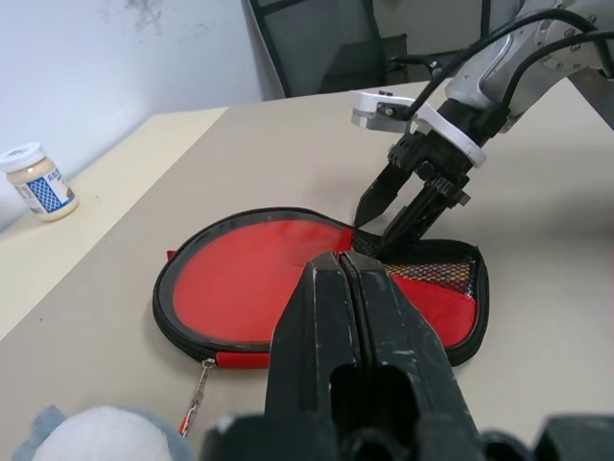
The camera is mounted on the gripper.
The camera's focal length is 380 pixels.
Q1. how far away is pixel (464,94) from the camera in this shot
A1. About 0.281m

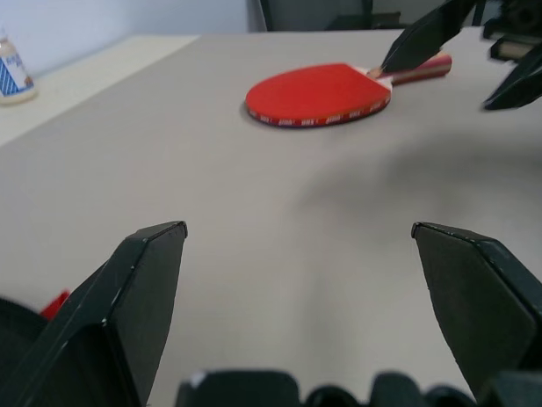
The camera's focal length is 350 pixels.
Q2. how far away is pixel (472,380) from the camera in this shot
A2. About 0.074m

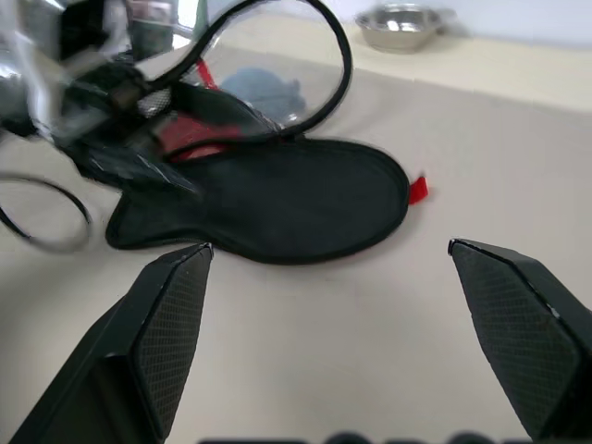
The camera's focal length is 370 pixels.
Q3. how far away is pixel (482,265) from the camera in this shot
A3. About 0.087m

